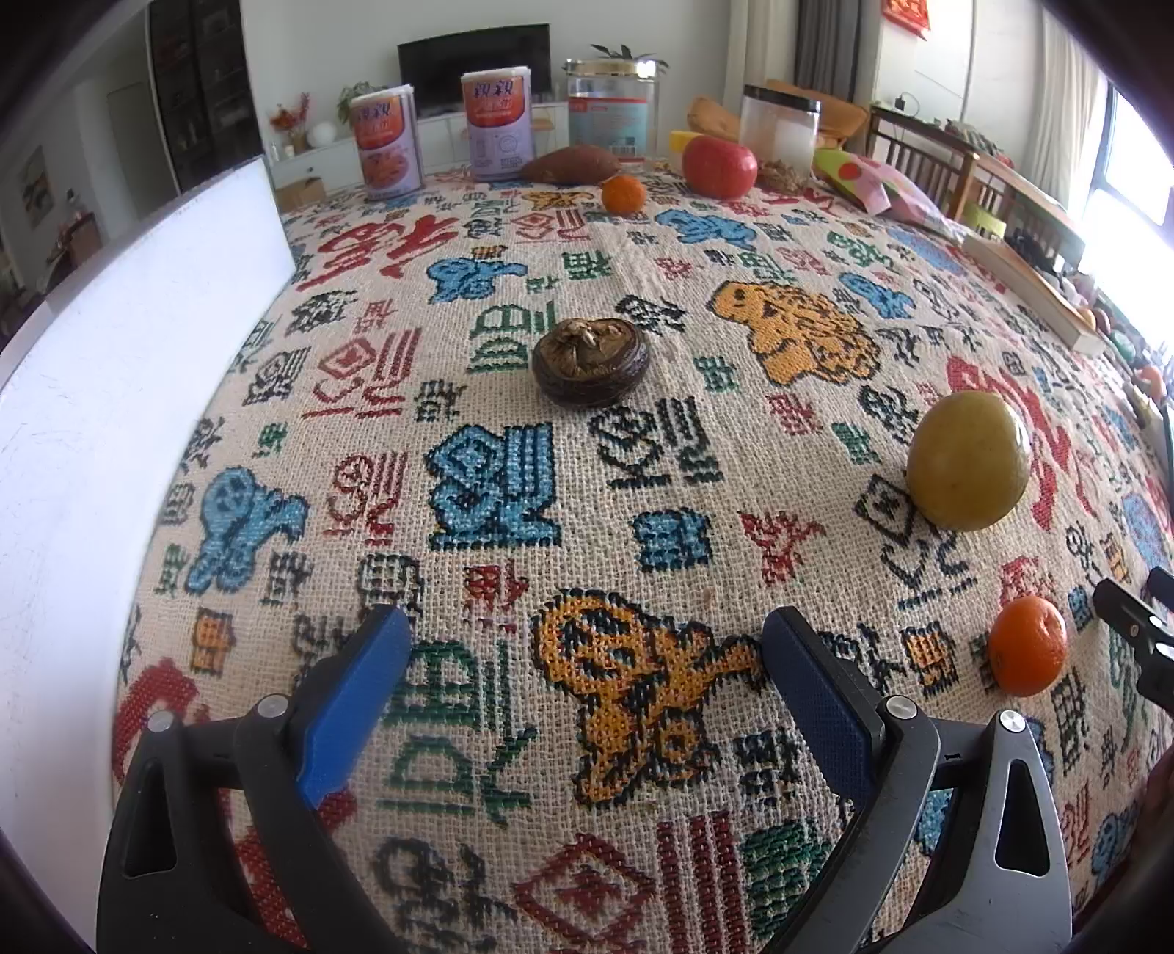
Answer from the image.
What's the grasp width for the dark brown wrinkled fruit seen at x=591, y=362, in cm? 4.1 centimetres
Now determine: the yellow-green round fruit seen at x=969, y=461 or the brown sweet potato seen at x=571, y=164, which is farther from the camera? The brown sweet potato
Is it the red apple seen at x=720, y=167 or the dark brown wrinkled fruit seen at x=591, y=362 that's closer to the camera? The dark brown wrinkled fruit
